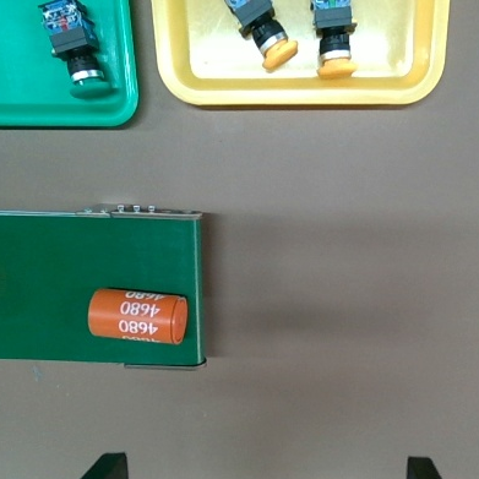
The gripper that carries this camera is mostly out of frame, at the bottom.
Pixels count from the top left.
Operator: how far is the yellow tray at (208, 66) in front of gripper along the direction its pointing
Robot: 12.8 inches
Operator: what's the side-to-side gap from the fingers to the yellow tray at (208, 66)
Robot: left by 3.1 inches
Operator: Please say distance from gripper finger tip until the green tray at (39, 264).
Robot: 15.1 inches
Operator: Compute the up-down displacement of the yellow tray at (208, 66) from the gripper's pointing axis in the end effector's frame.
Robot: up by 9.7 inches
